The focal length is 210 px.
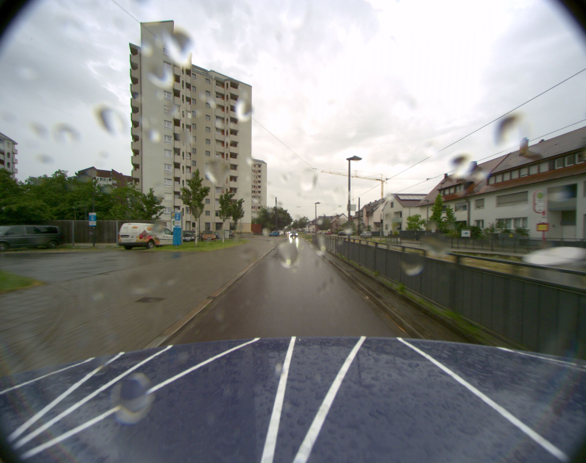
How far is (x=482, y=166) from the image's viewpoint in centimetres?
3194

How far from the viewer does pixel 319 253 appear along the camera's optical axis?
541 inches

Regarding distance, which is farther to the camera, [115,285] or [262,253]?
[262,253]

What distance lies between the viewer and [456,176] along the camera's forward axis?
36639mm

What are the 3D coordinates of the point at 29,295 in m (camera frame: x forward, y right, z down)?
(4.84, -6.23, 1.45)

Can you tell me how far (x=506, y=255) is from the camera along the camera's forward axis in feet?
35.6

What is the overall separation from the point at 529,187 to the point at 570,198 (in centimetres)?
356

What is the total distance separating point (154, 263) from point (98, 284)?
341cm

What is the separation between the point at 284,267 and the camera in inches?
356

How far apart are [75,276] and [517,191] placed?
36196 millimetres

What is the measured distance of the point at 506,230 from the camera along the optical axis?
907 inches

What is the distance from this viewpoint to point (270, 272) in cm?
813

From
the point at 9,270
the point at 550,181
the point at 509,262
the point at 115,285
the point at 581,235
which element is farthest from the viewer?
the point at 550,181

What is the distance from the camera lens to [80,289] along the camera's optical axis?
5.46m

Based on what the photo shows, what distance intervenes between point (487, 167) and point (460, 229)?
11.7 meters

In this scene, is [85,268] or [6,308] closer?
[6,308]

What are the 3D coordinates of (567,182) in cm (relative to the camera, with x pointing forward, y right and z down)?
(1859, 2469, -461)

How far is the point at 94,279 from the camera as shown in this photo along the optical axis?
6.47 metres

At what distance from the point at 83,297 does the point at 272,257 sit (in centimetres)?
837

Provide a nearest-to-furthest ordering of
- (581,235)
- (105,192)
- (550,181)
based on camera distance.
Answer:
1. (581,235)
2. (550,181)
3. (105,192)

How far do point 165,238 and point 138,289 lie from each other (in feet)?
38.1

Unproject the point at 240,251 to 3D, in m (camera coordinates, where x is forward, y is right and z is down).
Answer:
(15.11, -3.92, 1.30)

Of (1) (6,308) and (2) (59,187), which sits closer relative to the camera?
(1) (6,308)
